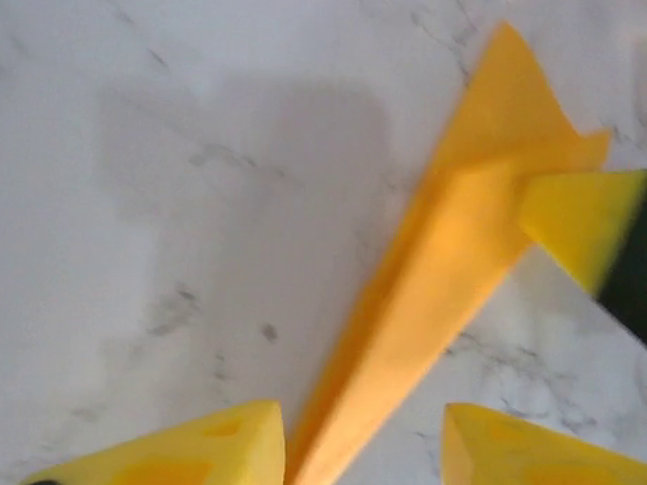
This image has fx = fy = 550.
How far into the scene is the spot at pixel 466,453, counting from the camera (millimeters)?
75mm

What's the z-distance of the spot at pixel 619,7 from the camera (millimeters)?
225mm

Could you estimate how far the spot at pixel 308,374 is from the camera (millimeters)?
151mm

Which one is farther, camera-wise: the spot at pixel 236,393 or the spot at pixel 7,390?
The spot at pixel 236,393

camera to the spot at pixel 243,411 distance pls
Measure in millimeters.
85mm

The spot at pixel 396,333 closer than 80mm to the lens? Write 1 for yes and 0 for no.
0

How far is the spot at pixel 7,390 to the spot at pixel 396,333 (millimeters)?
100mm

